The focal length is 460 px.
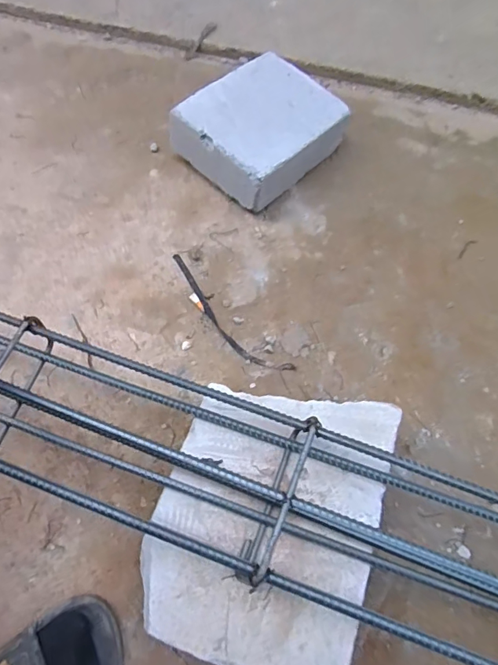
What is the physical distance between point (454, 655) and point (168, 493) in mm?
255

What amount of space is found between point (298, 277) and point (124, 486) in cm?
34.3

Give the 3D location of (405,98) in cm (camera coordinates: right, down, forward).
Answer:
(25.9, -38.8, 77.7)

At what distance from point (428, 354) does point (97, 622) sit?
18.62 inches

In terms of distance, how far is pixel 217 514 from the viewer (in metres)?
0.43

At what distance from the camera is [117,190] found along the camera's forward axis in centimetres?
67.5

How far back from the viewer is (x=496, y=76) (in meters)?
0.79

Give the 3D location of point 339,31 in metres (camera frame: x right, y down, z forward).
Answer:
(0.157, -0.526, 0.814)

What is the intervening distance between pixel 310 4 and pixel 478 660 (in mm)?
969

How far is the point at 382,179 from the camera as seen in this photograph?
0.70 m

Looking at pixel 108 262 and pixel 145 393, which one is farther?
pixel 108 262

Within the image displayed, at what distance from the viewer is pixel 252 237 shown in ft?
2.13

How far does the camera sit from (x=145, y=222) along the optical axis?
2.157ft

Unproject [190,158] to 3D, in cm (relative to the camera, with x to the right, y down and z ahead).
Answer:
(-8.4, -25.0, 66.0)

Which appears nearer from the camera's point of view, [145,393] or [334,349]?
[145,393]

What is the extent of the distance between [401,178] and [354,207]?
0.09 metres

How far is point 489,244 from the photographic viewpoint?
2.160 feet

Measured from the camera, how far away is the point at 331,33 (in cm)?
81.6

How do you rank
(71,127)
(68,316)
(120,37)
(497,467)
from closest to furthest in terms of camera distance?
1. (497,467)
2. (68,316)
3. (71,127)
4. (120,37)

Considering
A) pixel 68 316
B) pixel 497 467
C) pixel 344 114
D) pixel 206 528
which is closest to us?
pixel 206 528

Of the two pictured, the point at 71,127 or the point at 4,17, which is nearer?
the point at 71,127

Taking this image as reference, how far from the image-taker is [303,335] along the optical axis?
60.6 centimetres

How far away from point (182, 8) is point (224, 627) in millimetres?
958
